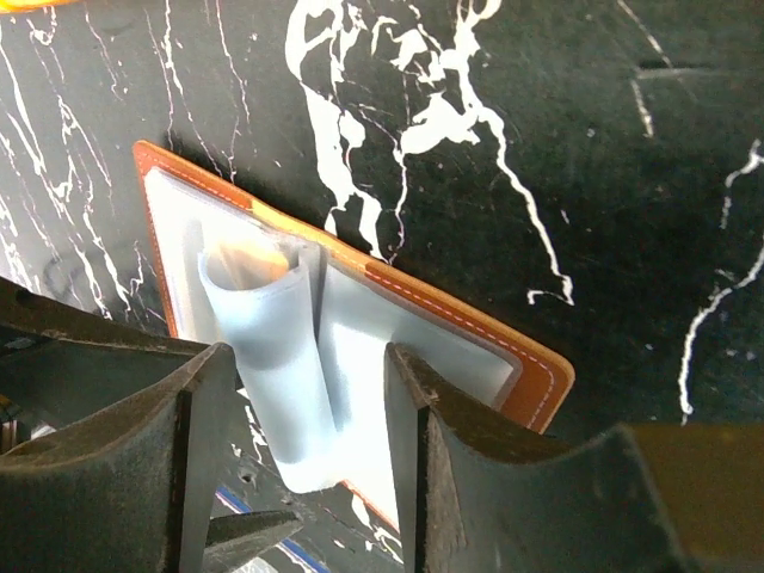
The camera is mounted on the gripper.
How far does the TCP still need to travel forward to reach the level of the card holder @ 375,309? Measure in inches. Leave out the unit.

0.3

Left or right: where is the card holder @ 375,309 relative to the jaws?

right

